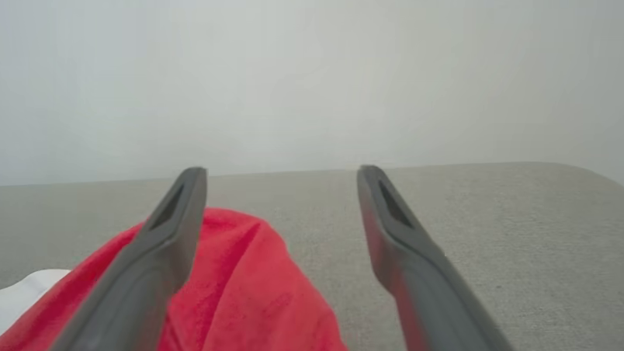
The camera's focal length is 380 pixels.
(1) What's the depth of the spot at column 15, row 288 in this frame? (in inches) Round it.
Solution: Looks like 11 inches.
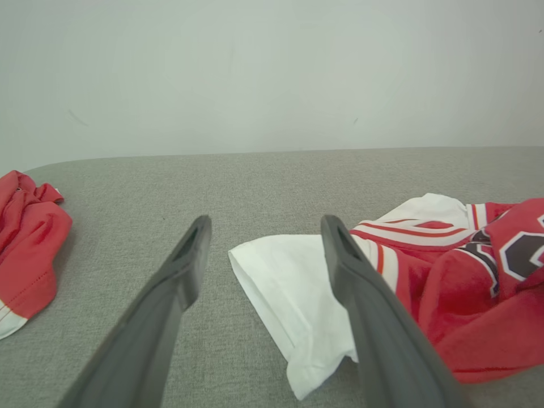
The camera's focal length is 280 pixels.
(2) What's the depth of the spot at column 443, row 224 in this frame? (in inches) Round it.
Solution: Looks like 9 inches.
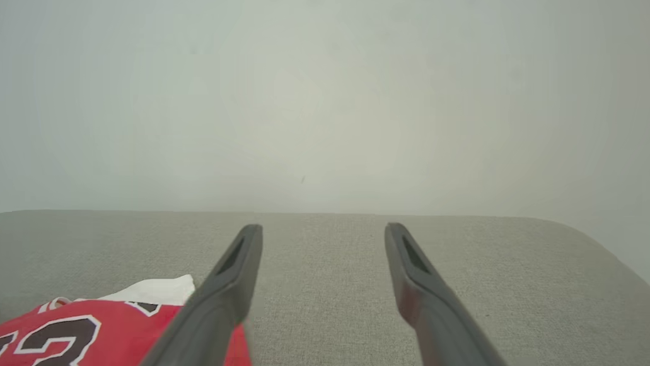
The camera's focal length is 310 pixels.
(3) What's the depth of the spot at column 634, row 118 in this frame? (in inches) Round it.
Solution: Looks like 20 inches.
